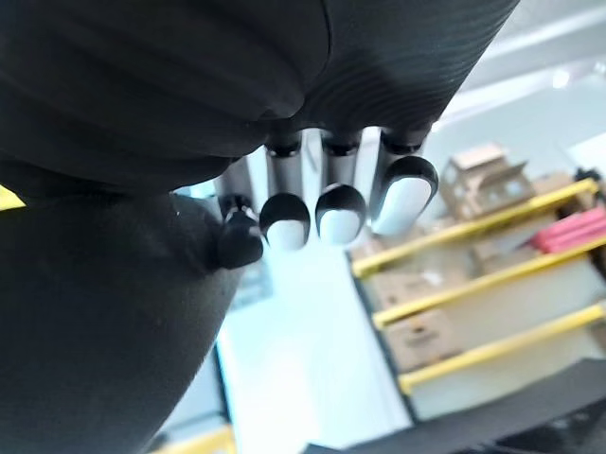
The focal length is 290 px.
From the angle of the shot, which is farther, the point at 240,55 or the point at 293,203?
the point at 293,203

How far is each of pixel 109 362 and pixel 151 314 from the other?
0.016 m

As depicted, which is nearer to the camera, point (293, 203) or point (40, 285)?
point (40, 285)

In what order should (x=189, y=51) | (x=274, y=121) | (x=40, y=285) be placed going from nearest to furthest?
(x=189, y=51)
(x=40, y=285)
(x=274, y=121)

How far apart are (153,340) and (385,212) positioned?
9.3 cm

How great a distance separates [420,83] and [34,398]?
11.4cm

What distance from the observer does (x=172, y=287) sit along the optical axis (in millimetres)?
94

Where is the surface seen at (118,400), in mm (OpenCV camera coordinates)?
(-48, 44, 76)

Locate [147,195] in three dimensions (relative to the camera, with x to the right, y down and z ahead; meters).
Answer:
(-0.047, -0.014, 0.090)

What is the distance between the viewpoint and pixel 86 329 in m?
0.071

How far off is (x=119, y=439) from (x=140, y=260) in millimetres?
49

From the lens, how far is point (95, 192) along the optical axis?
8.0 cm

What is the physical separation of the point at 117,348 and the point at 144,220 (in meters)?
0.038

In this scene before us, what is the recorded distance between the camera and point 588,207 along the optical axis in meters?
1.176

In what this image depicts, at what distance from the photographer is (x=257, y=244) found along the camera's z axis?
122mm

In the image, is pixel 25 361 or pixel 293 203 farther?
pixel 293 203

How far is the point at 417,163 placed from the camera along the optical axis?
100 mm

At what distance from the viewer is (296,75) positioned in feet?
0.201

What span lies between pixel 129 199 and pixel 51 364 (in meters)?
0.047

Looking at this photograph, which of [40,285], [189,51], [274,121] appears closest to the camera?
[189,51]

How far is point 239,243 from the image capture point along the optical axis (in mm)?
120

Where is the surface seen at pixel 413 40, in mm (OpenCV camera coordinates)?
(24, -40, 58)

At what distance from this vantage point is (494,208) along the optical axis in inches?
47.57
